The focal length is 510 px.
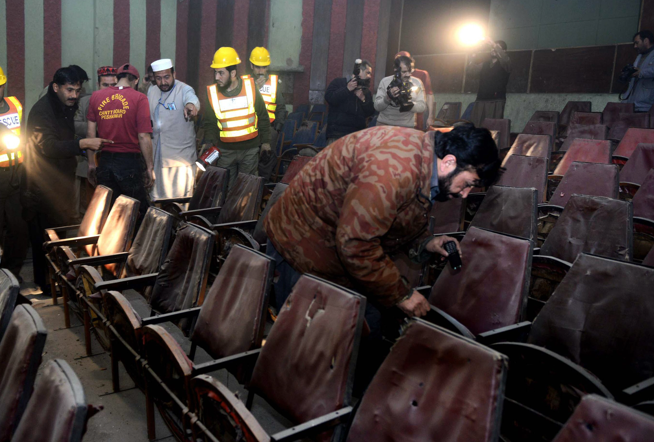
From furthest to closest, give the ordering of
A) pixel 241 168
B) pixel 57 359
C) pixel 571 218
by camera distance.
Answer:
pixel 241 168
pixel 571 218
pixel 57 359

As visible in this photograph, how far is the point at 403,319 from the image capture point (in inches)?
81.8

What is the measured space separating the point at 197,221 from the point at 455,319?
7.99ft

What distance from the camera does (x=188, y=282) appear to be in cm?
247

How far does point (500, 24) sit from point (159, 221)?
1238 centimetres

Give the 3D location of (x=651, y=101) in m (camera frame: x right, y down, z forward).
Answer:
(4.18, -1.54, 6.95)

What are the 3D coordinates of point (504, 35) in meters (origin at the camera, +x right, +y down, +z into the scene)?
(4.35, -4.55, 13.06)

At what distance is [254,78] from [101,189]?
345 centimetres

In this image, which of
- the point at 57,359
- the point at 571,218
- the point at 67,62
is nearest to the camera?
the point at 57,359

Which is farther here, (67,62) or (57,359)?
(67,62)

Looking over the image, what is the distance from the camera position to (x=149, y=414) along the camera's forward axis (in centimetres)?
212

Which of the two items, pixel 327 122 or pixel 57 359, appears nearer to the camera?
pixel 57 359

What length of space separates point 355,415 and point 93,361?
1987mm

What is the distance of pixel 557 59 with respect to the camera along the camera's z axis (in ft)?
31.0

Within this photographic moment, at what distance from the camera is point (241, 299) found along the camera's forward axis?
2063 millimetres

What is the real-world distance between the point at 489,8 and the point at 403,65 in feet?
31.5

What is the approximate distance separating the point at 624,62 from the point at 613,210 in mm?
7081

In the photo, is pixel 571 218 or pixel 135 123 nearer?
pixel 571 218

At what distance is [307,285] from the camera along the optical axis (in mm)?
1828

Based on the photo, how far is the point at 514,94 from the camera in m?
10.1

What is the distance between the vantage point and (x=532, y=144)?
5398 mm

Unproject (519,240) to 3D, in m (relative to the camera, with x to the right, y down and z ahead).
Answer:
(0.83, 0.08, 2.28)

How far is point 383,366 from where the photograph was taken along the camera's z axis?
153 centimetres
